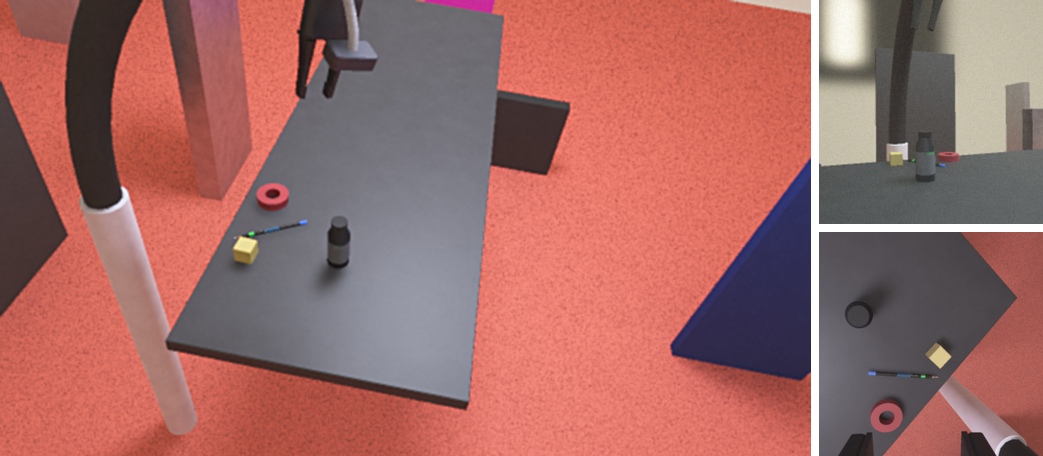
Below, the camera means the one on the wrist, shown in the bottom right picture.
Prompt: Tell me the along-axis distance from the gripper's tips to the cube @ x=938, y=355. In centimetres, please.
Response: 33.6 cm

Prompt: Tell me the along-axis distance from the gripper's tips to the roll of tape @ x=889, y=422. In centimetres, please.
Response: 33.1 cm

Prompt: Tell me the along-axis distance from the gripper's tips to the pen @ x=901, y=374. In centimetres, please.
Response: 34.5 cm

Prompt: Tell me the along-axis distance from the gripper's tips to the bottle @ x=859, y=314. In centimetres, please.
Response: 23.3 cm

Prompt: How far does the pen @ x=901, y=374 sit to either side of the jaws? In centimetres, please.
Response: Left: 3.3 cm

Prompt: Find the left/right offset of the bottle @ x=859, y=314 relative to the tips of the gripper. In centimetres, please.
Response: Left: 8.4 cm

